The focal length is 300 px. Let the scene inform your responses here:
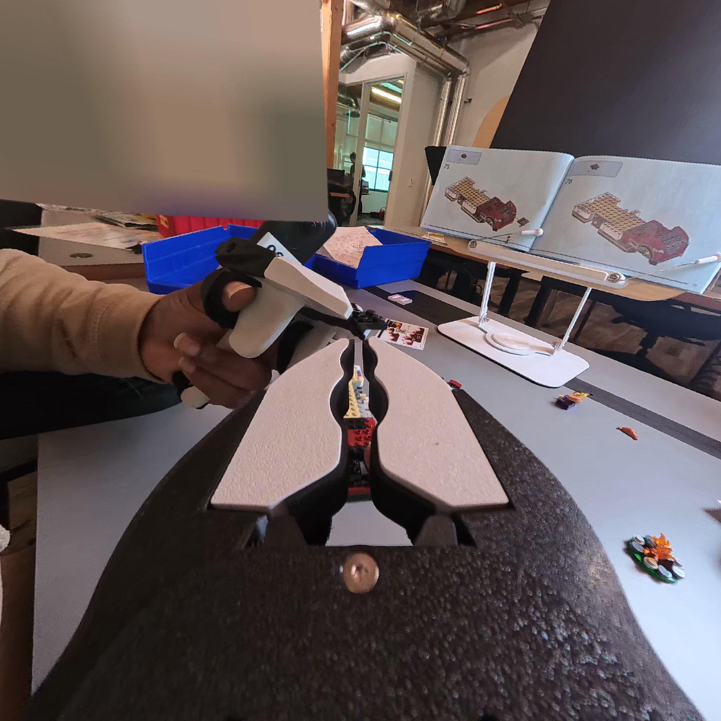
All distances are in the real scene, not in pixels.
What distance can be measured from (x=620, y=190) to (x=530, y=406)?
285mm

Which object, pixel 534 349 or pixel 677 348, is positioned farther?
pixel 677 348

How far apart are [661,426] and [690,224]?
0.243m

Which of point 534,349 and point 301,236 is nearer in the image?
point 301,236

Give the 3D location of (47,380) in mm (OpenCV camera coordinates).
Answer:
(-310, 20, 300)

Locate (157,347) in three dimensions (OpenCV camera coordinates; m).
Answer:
(-0.158, -0.010, 0.236)

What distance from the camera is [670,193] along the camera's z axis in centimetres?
34.7

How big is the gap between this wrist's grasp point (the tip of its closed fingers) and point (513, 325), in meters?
0.606

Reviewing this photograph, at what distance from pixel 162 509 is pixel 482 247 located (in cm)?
51.0

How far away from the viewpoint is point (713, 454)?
352 mm

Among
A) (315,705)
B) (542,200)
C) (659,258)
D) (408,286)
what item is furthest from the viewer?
(408,286)

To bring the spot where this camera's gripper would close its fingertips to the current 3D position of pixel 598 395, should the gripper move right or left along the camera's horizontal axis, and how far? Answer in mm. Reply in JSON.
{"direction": "right", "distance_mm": 343}

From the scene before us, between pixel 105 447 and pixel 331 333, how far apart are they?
234 mm

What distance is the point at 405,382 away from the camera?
0.326 ft

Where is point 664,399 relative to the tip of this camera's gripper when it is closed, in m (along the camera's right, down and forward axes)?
(0.452, 0.067, 0.306)

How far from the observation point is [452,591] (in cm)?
4.7

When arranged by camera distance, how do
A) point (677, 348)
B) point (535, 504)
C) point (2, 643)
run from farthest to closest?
point (677, 348)
point (2, 643)
point (535, 504)

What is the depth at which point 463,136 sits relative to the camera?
4565 mm

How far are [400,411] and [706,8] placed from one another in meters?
0.600

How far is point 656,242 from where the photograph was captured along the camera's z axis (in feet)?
1.164

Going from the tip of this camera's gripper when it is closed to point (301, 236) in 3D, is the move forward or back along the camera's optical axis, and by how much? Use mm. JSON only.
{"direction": "forward", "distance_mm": 110}

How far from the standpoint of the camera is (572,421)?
0.374 metres

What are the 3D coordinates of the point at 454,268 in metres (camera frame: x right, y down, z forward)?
(0.616, -0.601, 1.973)

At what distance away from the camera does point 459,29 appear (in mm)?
3873

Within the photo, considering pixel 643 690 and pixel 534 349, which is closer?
pixel 643 690

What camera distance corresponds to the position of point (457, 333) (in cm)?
55.8

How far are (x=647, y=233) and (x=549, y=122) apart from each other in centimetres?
20.5
